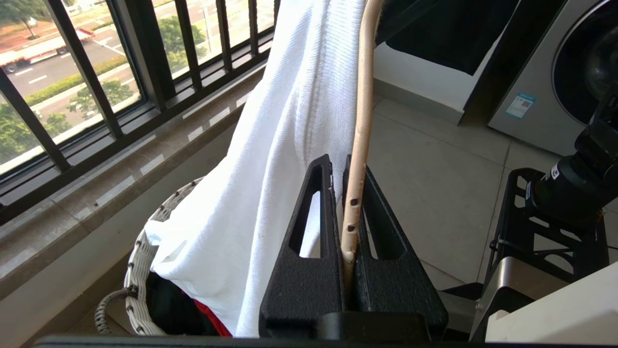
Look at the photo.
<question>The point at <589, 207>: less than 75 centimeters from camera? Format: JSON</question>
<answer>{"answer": true}</answer>
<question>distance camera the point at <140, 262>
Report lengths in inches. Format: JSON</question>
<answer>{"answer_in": 17.7}</answer>
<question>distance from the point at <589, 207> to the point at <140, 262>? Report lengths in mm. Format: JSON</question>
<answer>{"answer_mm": 630}</answer>
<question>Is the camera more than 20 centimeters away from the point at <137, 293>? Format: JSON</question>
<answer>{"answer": true}</answer>
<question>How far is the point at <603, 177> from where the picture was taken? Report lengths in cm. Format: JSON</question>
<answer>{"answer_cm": 38.8}</answer>
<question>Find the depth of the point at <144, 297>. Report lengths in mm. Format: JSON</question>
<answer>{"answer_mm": 424}</answer>
